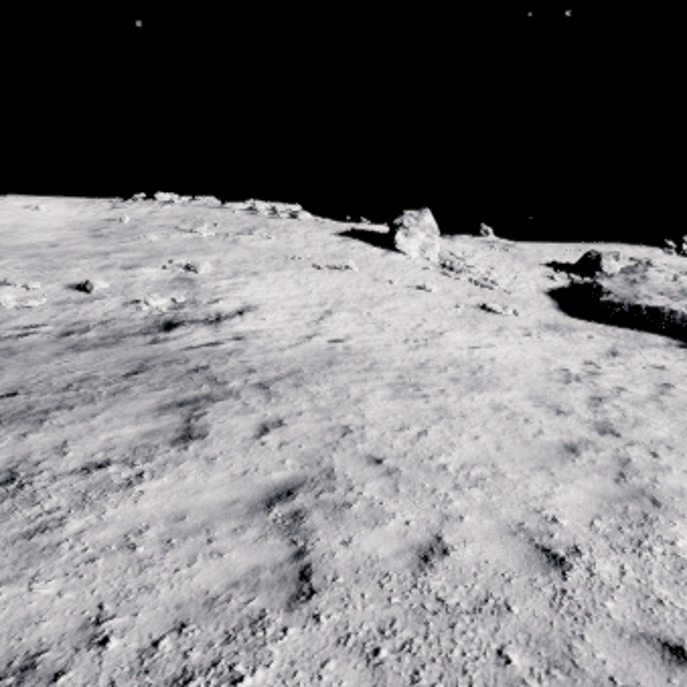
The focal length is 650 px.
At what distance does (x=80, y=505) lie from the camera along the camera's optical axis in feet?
22.4

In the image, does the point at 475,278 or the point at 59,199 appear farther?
the point at 59,199

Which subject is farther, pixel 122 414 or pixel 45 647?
pixel 122 414

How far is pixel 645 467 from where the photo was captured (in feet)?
27.0

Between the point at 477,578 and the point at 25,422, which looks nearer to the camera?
the point at 477,578

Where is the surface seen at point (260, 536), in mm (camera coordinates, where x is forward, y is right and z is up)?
(6139, -740, -1752)

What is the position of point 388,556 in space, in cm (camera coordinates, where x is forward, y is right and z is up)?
(570, 40, -182)

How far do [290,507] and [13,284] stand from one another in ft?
67.4

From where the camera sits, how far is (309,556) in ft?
18.8

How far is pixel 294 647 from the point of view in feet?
14.9

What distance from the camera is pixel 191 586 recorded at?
5.32 m

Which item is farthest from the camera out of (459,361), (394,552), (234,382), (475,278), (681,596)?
(475,278)

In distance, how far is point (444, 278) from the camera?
35.5m

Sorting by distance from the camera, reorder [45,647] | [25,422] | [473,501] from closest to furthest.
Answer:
1. [45,647]
2. [473,501]
3. [25,422]

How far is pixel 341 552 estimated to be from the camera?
580 centimetres

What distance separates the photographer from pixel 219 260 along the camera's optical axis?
106 feet

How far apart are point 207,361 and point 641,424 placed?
8520 mm

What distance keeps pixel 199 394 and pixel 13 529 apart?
498cm

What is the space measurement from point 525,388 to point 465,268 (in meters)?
25.4

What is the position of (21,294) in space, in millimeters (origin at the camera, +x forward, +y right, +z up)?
(22816, -10874, 1720)

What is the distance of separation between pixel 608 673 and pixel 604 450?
17.0ft

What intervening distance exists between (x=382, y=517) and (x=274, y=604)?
1692 mm

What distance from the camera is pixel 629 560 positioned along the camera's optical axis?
561 cm
